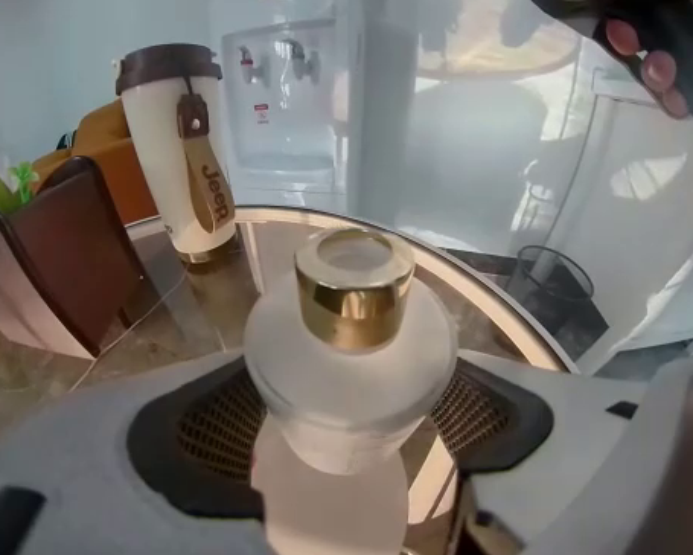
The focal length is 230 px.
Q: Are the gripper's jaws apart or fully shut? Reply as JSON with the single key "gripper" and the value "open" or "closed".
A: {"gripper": "open"}
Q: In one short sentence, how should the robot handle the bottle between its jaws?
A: Grip it gently around its body and keep it upright.
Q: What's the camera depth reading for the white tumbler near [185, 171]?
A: 14.0 cm
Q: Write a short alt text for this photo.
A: Gripper around a gold-topped bottle on a round table
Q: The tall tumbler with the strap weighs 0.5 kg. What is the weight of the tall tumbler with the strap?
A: 0.5 kg
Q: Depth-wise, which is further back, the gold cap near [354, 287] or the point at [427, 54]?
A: The point at [427, 54]
